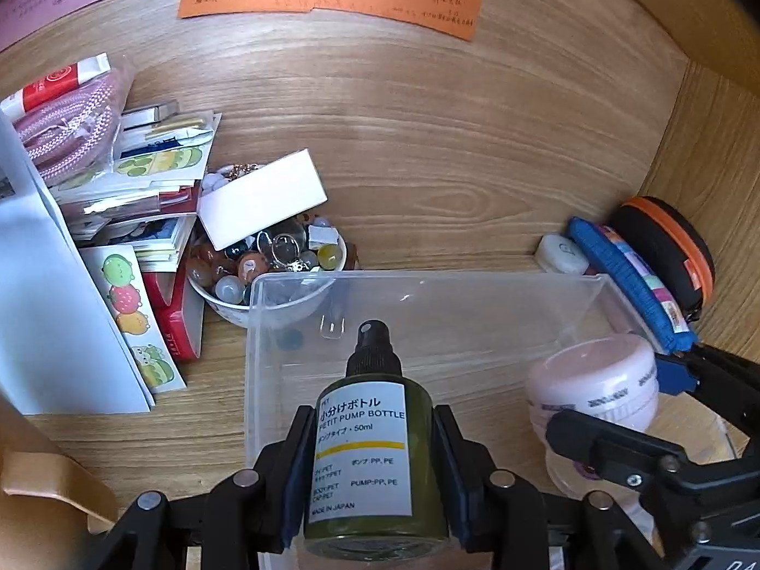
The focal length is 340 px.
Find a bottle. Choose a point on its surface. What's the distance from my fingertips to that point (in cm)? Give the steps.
Where the fingertips would meet: pixel (375, 417), depth ≈ 13.1 cm
Bottle: pixel (374, 501), depth ≈ 7.4 cm
Forward = object depth - fingertip depth = 7.4 - 13.1 = -5.7 cm
Right of the fingertips ≈ 0.0 cm
Down from the fingertips ≈ 0.7 cm
Total distance = sqrt(forward^2 + right^2 + down^2) = sqrt((-5.7)^2 + 0.0^2 + 0.7^2) = 5.7 cm
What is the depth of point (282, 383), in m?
0.208
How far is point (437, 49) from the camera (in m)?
0.181
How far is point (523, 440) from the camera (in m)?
0.204
